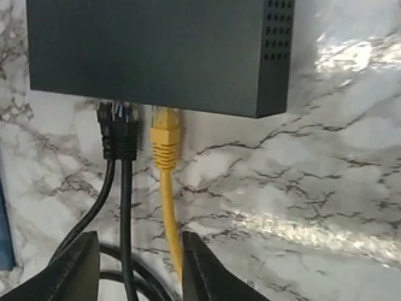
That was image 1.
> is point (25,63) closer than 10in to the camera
nope
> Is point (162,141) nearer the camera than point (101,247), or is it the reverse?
point (162,141)
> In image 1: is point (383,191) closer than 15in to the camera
yep
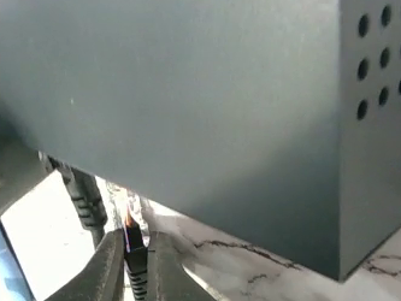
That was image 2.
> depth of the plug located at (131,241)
5.2in
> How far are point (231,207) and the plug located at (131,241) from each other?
2.6in
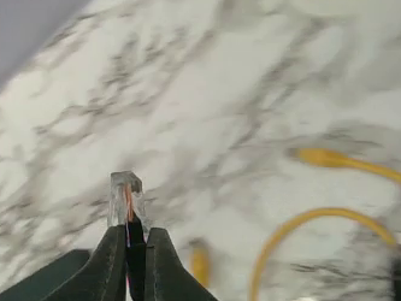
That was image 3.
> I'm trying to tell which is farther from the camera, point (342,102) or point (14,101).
point (14,101)
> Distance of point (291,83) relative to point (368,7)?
3.2in
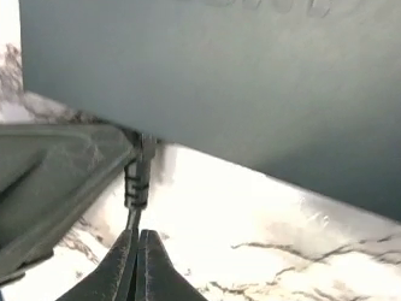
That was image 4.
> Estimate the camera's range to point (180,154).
7.3in
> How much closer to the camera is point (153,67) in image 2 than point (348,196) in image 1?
5.0in
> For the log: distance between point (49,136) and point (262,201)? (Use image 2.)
2.8in
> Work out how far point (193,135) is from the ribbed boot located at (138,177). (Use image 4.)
1.9in
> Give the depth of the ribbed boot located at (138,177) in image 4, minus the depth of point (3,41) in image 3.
-12.5in
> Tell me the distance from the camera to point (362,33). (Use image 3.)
15.0in
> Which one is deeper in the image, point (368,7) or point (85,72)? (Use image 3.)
point (85,72)
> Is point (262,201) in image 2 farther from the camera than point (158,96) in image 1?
nope
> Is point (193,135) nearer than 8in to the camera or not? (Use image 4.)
yep
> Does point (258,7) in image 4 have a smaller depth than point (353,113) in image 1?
yep
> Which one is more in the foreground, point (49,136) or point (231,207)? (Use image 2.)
point (231,207)
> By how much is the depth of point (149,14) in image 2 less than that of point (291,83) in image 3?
12.9in
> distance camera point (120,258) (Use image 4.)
4.4in
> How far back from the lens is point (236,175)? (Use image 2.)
2.7in
